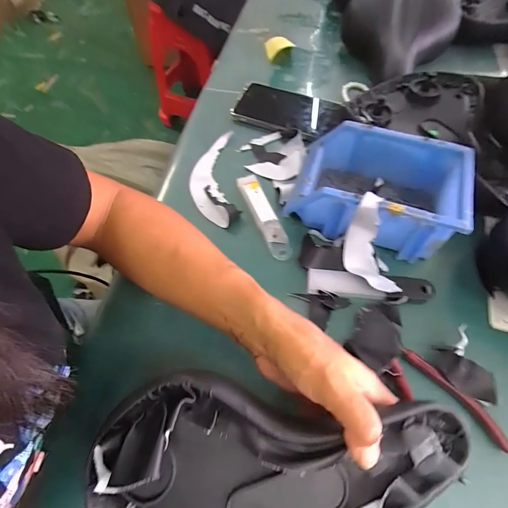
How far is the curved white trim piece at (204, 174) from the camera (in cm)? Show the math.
Opposite edges: (218, 138), (227, 228)
Actual span ≈ 12.0 cm
Apparent span = √((227 − 218)² + (228 − 138)²) = 90 px
Focal length ≈ 320 px
Depth = focal length × actual span / apparent span = 320 × 12.0 / 90 = 42.7 cm
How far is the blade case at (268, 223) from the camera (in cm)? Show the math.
Opposite edges: (244, 176), (287, 259)
Actual span ≈ 11.5 cm
Apparent span = √((287 − 244)² + (259 − 176)²) = 93 px
Depth = focal length × actual span / apparent span = 320 × 11.5 / 93 = 39.6 cm
